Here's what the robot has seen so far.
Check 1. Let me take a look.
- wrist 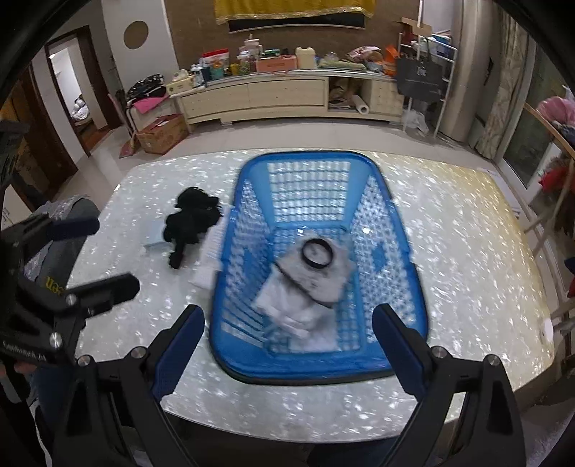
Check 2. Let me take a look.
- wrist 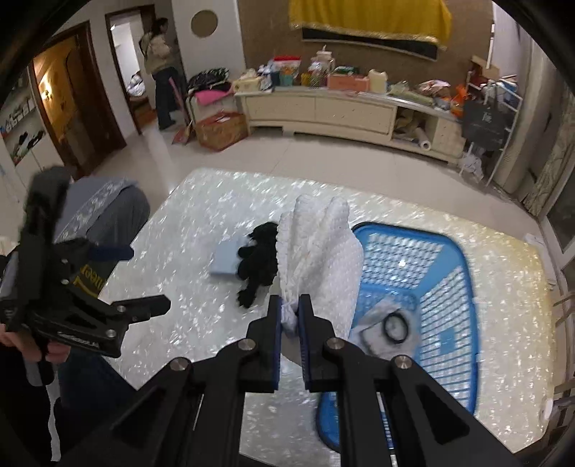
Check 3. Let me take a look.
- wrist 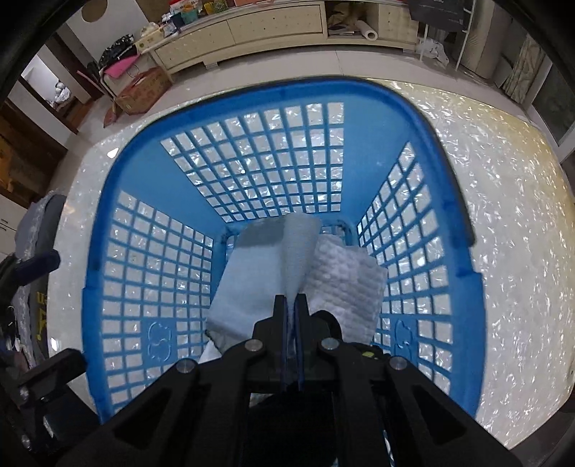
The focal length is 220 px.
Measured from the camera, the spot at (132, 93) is 85.7 centimeters away.
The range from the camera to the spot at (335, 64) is 87.9 centimeters.
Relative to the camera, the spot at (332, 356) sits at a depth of 6.8 centimeters.
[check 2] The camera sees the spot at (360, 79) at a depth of 106.1 centimeters.
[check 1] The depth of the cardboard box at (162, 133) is 127.2 centimeters.
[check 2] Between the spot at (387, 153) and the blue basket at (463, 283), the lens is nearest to the blue basket at (463, 283).
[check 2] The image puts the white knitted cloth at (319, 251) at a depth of 13.8 centimeters.
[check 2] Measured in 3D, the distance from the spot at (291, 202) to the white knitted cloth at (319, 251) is 36.4 centimeters.
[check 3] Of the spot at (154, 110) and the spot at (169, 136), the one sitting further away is the spot at (154, 110).
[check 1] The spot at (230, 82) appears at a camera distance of 118.3 centimeters.
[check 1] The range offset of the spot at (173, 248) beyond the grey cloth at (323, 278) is 11.3 centimeters.
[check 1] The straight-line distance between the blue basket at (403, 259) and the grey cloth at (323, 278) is 10.4 centimeters.
